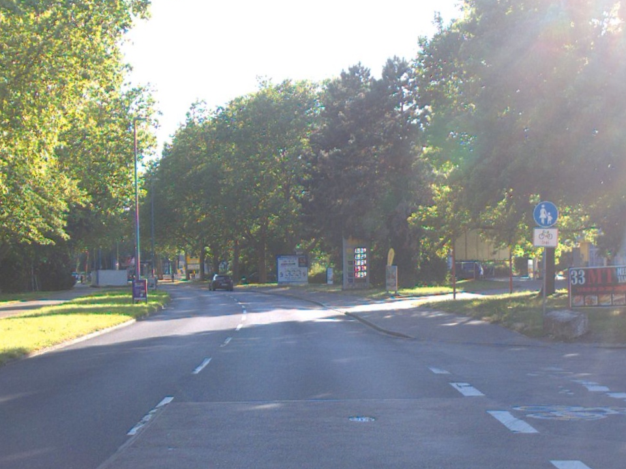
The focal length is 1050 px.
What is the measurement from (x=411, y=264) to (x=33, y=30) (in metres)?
38.5

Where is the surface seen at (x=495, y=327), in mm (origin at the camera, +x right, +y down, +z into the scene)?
(4514, 2220, 25989)

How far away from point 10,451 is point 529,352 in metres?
12.7

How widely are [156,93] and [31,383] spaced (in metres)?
58.7

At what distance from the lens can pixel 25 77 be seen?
34230mm

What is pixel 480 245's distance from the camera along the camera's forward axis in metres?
46.6

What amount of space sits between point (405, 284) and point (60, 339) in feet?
139

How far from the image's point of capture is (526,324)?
25.4 m

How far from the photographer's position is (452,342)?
2368 cm

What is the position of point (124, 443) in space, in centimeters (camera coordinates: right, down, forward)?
(-173, 184, 970)

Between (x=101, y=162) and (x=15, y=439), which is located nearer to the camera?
(x=15, y=439)

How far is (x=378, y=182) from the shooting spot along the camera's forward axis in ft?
238

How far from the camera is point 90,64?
3441 centimetres

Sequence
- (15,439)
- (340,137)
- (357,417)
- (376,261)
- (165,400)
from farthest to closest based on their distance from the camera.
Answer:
1. (340,137)
2. (376,261)
3. (165,400)
4. (357,417)
5. (15,439)

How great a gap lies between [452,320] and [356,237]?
1636 inches

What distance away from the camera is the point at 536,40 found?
28720 mm

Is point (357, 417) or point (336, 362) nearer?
point (357, 417)

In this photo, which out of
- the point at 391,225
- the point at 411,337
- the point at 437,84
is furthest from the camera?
the point at 391,225

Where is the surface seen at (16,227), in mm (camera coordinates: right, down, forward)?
(-13946, -329, 49793)

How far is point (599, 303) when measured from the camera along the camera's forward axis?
24.7 m

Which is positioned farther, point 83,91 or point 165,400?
point 83,91

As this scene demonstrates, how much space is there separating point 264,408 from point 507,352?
9.22m

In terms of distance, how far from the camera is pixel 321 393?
13.3m
